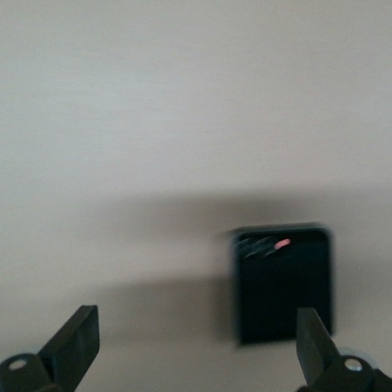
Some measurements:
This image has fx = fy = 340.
How far would the fingers have to move in a straight line to touch the folded phone seen at (282, 283)? 70 mm
